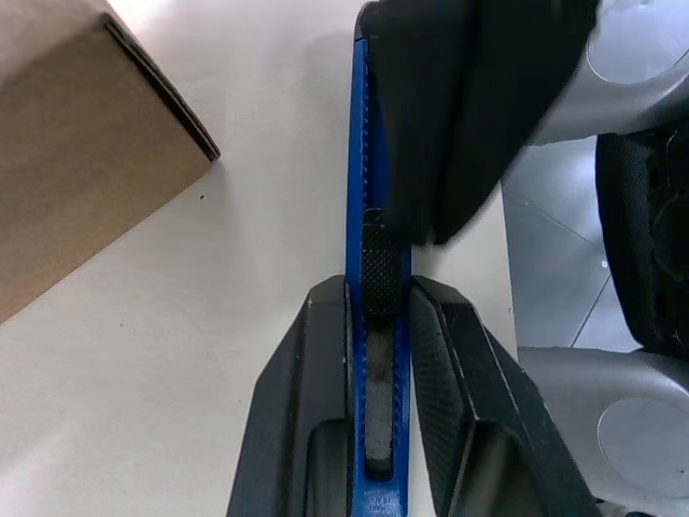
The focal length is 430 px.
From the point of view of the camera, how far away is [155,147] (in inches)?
3.21

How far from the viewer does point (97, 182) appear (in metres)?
0.078

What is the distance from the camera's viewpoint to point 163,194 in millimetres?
104

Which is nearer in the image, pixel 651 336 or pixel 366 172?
pixel 366 172

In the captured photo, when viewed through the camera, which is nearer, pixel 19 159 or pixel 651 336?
pixel 19 159

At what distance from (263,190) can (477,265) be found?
0.057 m

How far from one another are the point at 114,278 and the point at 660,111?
0.954 feet

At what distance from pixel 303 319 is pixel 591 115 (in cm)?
26.5

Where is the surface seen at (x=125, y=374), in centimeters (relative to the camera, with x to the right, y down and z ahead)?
(-5.4, 3.0, 10.6)

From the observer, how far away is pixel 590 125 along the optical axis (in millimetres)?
269

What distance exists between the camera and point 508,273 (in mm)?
105

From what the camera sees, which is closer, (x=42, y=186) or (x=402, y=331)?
(x=42, y=186)

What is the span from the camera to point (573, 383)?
0.286 metres

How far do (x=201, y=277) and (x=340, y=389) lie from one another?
59 millimetres

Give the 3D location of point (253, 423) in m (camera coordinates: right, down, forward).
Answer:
(-0.013, 0.025, 0.062)

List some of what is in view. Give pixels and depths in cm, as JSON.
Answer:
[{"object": "blue cutter", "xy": [370, 313], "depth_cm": 9.8}]

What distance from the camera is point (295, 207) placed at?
10.8 cm

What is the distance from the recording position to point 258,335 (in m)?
0.105
